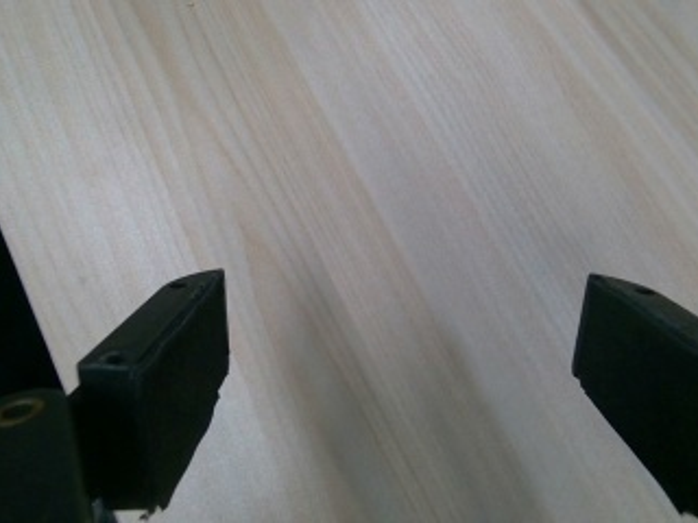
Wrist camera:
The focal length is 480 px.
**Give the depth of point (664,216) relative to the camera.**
The depth is 14.6 cm.

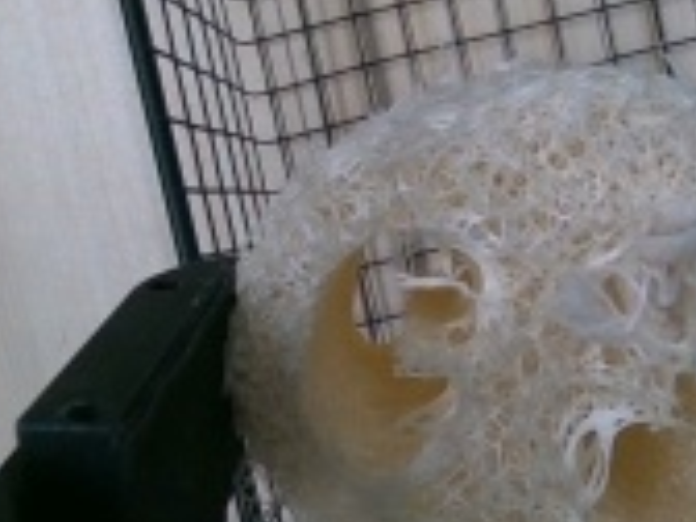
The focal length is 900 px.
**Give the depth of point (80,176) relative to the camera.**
The depth is 25.2 cm.

